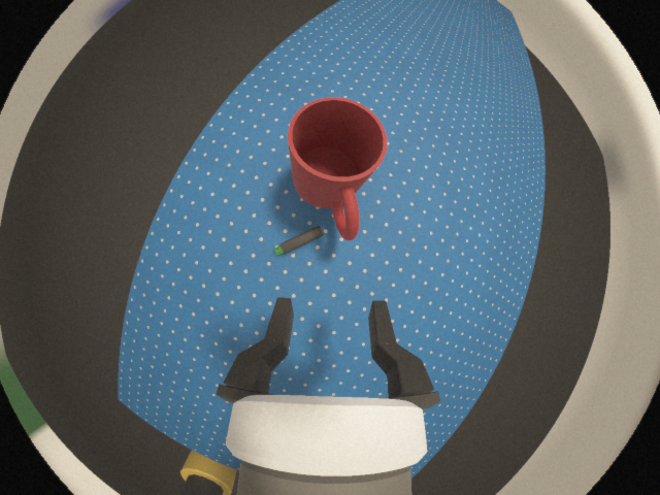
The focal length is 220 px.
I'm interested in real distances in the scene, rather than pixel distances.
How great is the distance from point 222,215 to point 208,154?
0.075 meters

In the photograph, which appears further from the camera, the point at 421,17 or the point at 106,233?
the point at 106,233

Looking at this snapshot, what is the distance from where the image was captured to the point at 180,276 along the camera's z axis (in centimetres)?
19.9

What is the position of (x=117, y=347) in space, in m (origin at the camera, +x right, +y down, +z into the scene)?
(-1.285, 0.601, 0.791)

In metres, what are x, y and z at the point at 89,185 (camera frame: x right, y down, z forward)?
(-1.588, -0.411, 0.786)

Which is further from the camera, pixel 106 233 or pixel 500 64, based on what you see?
pixel 106 233

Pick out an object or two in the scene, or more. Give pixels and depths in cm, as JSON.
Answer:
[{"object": "plug", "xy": [299, 240], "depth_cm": 20.7}, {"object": "mug", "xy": [335, 152], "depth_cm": 21.8}]

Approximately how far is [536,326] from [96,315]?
123.61 inches

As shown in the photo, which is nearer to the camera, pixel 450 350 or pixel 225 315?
pixel 225 315

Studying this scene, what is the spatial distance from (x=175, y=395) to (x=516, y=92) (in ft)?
2.681

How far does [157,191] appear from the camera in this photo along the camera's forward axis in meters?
0.865

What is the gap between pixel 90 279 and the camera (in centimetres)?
77.9

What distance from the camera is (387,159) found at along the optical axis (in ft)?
0.752

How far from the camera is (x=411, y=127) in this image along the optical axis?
0.772ft

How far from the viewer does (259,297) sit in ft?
0.685

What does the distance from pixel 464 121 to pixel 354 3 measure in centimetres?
32.6

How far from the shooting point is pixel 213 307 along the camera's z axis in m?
0.203

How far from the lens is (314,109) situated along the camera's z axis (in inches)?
5.62
